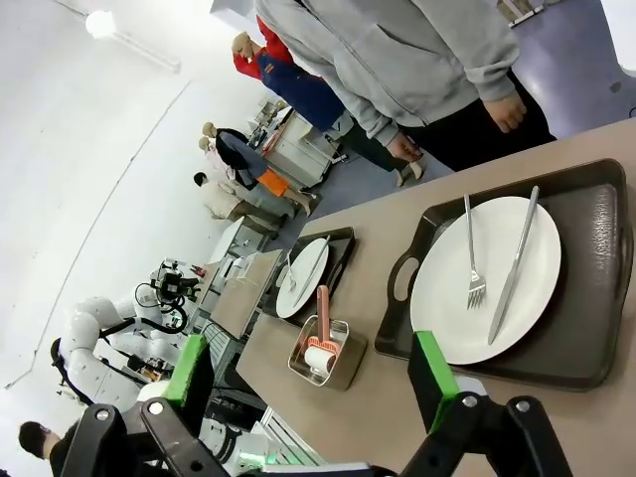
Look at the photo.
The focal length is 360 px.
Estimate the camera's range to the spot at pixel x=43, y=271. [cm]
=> 371.4
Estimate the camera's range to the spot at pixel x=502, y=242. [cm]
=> 46.8
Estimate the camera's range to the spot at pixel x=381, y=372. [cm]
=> 57.1
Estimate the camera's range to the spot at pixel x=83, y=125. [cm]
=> 404.3
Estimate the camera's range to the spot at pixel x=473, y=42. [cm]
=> 51.5
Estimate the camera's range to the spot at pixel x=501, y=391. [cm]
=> 36.3
